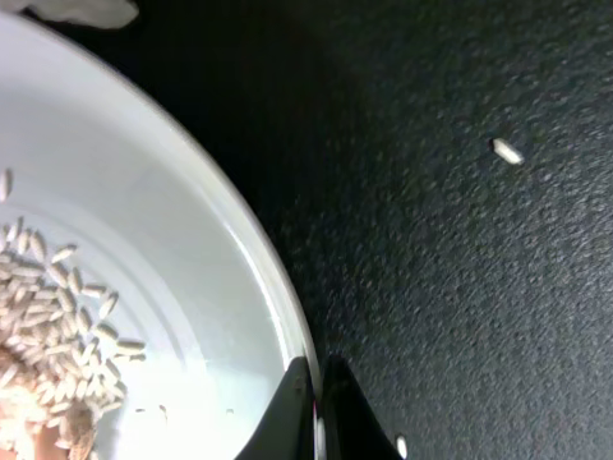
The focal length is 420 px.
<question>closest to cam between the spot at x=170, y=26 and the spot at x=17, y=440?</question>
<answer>The spot at x=170, y=26.</answer>
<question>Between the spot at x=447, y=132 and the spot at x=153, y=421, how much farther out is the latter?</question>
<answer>2 centimeters.</answer>
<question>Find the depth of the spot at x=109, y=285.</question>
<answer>10 centimeters.</answer>
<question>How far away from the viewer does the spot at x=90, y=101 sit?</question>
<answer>9 centimeters.</answer>
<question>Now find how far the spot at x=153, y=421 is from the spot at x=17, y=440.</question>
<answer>3 centimeters.</answer>
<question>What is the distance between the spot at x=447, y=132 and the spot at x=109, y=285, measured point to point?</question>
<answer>8 centimeters.</answer>
